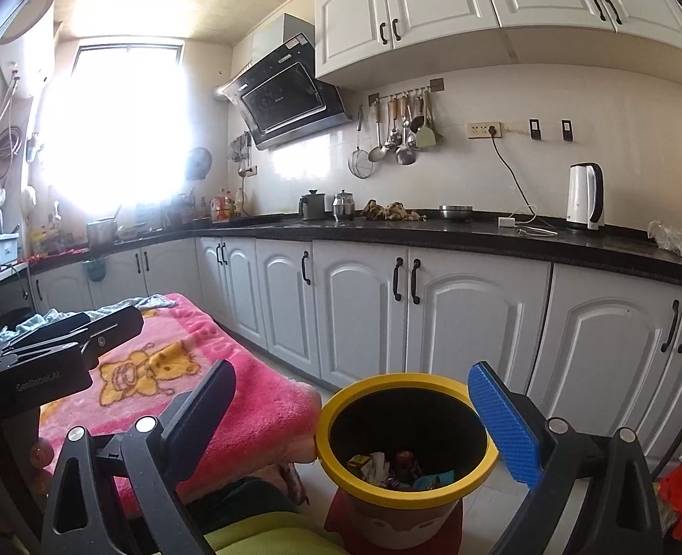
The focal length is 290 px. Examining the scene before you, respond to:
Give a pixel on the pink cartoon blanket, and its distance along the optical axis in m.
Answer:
(181,379), 0.403 m

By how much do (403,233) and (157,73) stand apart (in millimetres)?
2792

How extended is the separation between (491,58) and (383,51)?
46.9cm

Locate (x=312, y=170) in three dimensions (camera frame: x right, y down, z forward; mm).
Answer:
(-183, -684, 1750)

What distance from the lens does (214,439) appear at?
0.909ft

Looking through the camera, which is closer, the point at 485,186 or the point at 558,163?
the point at 558,163

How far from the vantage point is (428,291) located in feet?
2.523

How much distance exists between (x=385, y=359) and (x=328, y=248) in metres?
0.424

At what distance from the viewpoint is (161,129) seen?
194.2cm

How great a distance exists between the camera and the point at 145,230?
1.958 meters

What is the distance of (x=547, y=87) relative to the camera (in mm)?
766

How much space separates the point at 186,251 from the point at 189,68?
6.229 ft

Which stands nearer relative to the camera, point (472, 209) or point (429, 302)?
point (429, 302)

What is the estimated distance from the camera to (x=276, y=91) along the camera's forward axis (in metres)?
1.496

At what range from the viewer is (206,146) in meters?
2.279

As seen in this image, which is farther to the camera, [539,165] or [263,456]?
[539,165]

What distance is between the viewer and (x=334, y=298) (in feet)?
3.382

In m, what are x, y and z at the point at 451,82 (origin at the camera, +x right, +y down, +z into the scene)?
(0.507, -0.917, 1.051)
